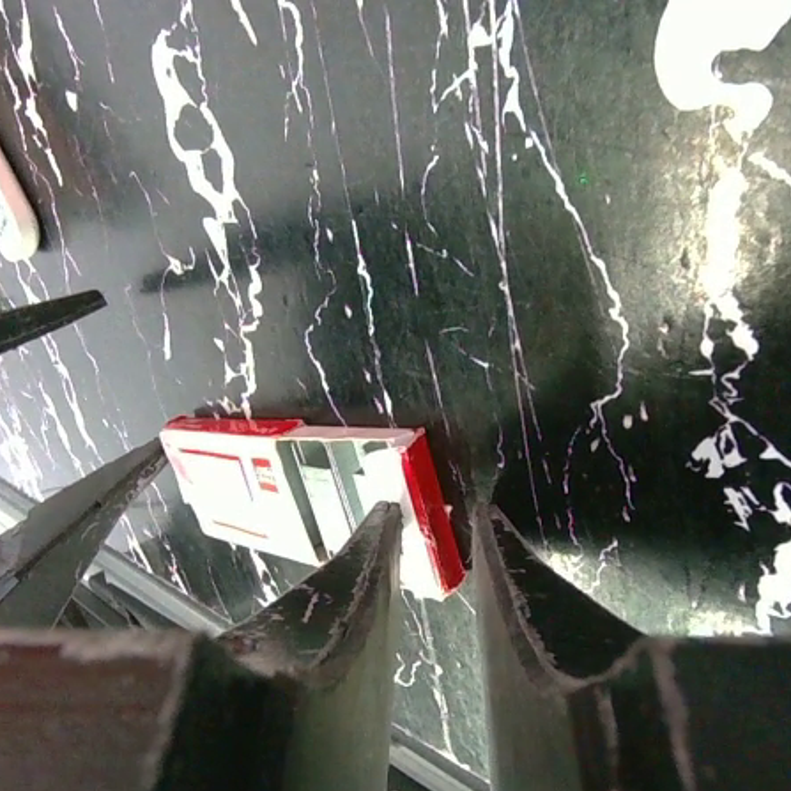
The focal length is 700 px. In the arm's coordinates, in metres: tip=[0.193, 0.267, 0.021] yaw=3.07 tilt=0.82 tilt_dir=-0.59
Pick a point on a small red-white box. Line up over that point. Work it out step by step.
Small red-white box: at (285, 487)
Spot straight below the gripper: (442, 520)
Gap right in the image ≈ -0.052 m
Gap up in the image ≈ -0.012 m, ignoring height (the point only appears above the landing spot because of the viewpoint)
Image right, in the arm's axes = (cos(yaw), sin(yaw)) = (cos(3.07), sin(3.07)) = (-0.997, 0.072)
Image up, in the arm's axes = (-sin(yaw), cos(yaw)) = (-0.072, -0.997)
Move = gap right * image right + gap up * image up = -0.052 * (-0.997, 0.072) + (-0.012) * (-0.072, -0.997) = (0.053, 0.008) m
Target = tip + move = (0.193, 0.267) + (0.053, 0.008) = (0.246, 0.275) m
Length of the move = sqrt(0.053^2 + 0.008^2) = 0.054 m
Lined up before the move (within 0.02 m)? 0.054 >= 0.02, so no
